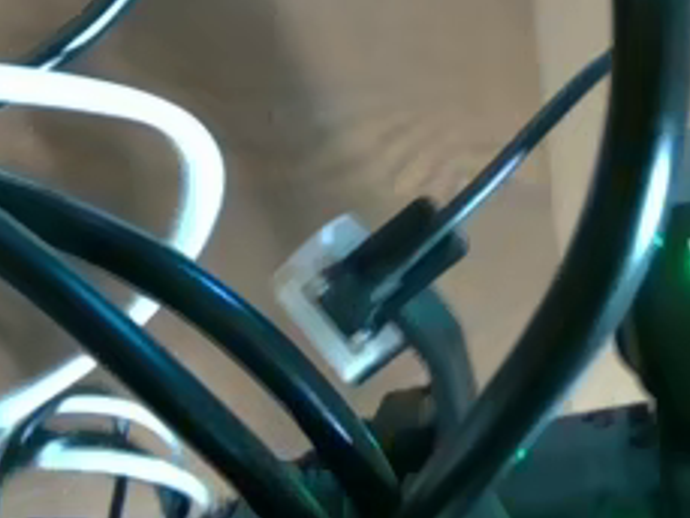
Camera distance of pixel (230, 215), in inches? That's 18.7 inches.
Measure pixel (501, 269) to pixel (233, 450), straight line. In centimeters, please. Around 77.3 centimeters, point to point.
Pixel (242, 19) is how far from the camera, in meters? I'd say 0.497 meters.
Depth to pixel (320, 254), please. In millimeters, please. It's roughly 266 millimeters from the lens.
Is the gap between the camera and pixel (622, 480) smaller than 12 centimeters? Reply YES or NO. NO
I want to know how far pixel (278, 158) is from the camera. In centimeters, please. Somewhere near 52.0 centimeters.
